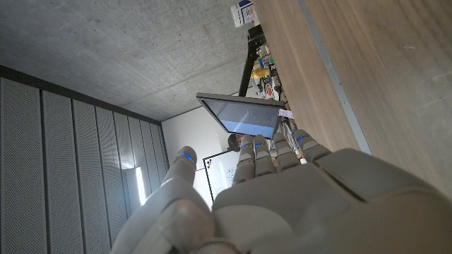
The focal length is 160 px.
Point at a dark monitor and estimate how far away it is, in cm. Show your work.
Location: (247, 116)
Endpoints: (208, 111), (279, 120)
Span in pixels = √((279 − 208)² + (120 − 111)²) = 72 px
Real span ≈ 36.1 cm
Depth = focal length × real span / span in pixels = 160 × 36.1 / 72 = 80.2 cm
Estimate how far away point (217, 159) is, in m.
2.09
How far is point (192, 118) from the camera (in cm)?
257.4
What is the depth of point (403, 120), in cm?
14.4
